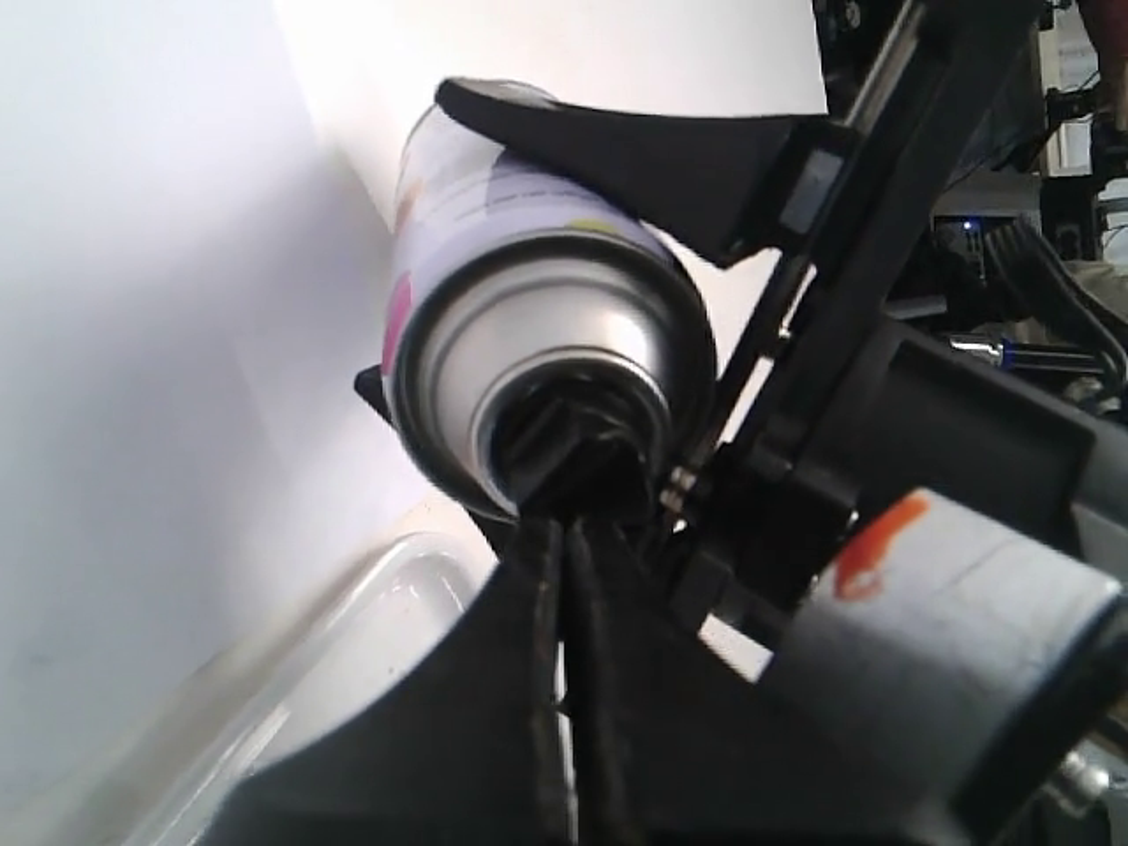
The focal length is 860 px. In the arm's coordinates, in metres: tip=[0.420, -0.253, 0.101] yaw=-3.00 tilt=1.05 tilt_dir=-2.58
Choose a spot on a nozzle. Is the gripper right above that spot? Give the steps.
Nozzle: pixel (564, 443)
Where the gripper would land: (54, 530)
Error right in the image: about -0.002 m
Error up in the image: about 0.023 m
Image right, in the arm's axes = (cos(yaw), sin(yaw)) = (cos(-3.00), sin(-3.00)) = (-0.990, -0.141)
Image up, in the arm's axes = (-sin(yaw), cos(yaw)) = (0.141, -0.990)
Move = error right * image right + error up * image up = -0.002 * (-0.990, -0.141) + 0.023 * (0.141, -0.990) = (0.005, -0.022) m
Goal = tip + move = (0.420, -0.253) + (0.005, -0.022) = (0.425, -0.275) m
Distance to move = sqrt(0.005^2 + (-0.022)^2) = 0.023 m
Lined up (within 0.02 m)? 0.023 >= 0.02, so no
